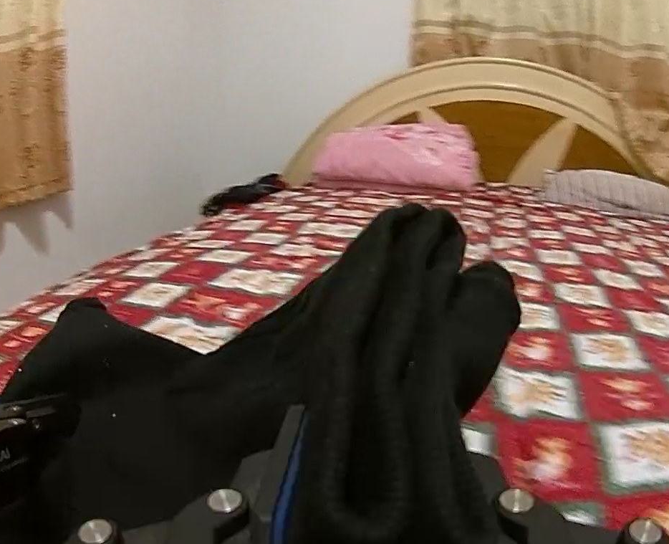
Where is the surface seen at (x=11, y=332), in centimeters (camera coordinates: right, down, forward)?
(-44.9, 7.1, 48.8)

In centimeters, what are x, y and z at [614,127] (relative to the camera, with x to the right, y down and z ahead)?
(105.6, -58.3, 139.0)

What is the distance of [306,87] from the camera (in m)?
1.778

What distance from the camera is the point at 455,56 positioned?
61.04 inches

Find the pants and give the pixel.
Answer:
[394, 362]

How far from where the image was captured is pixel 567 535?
58 millimetres

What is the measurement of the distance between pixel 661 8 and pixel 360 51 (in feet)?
4.231

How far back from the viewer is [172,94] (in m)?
1.734

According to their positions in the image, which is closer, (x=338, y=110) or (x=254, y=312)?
(x=254, y=312)

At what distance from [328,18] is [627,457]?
74.66 inches

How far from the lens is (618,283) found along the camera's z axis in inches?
23.04

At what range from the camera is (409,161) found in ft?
4.522

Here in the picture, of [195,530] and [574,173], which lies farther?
[574,173]

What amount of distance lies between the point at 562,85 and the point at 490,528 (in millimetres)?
1779

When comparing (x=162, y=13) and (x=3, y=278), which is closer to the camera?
(x=3, y=278)

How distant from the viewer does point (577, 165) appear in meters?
1.485

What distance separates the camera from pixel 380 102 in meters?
1.671

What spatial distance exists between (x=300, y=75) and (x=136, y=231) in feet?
3.084
